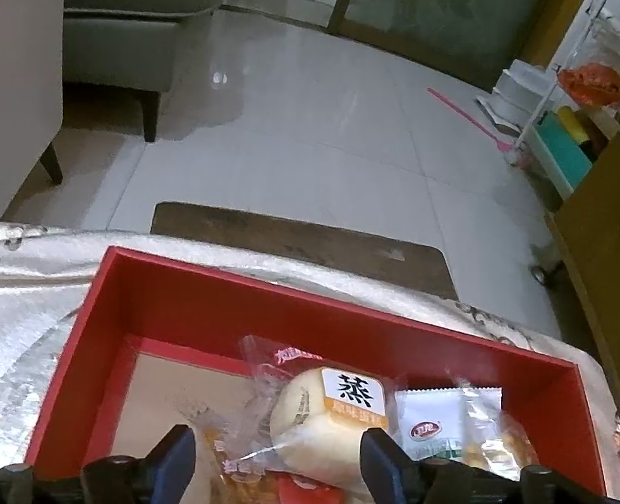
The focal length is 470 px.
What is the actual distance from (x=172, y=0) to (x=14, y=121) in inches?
11.86

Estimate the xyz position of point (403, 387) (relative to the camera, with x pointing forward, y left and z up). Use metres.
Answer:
(0.270, -0.057, -0.080)

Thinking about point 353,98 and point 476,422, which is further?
point 353,98

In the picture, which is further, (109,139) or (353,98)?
(353,98)

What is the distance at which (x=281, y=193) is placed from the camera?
0.85 metres

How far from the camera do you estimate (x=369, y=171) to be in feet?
3.25

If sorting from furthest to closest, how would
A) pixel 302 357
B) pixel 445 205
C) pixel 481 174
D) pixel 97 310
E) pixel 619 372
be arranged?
pixel 481 174
pixel 445 205
pixel 619 372
pixel 302 357
pixel 97 310

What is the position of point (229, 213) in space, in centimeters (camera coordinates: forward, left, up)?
(40.3, 6.9, 3.4)

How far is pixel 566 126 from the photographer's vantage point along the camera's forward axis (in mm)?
1026

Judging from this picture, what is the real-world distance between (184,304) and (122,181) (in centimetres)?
59.2

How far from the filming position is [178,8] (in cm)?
63.2

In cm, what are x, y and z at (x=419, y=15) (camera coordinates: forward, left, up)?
(157.6, -41.6, 89.7)

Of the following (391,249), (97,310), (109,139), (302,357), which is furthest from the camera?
(109,139)

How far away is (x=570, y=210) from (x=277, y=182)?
55.9cm

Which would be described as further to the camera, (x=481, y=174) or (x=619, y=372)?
(x=481, y=174)

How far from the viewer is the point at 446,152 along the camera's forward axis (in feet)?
3.88

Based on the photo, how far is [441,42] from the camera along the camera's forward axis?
1.62 meters

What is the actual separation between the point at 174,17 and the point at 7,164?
1.111ft

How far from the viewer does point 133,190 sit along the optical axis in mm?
740

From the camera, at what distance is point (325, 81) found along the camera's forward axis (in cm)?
125.5

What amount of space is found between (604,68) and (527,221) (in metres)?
0.45

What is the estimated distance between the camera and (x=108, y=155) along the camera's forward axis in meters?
0.78

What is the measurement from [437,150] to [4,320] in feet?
3.62
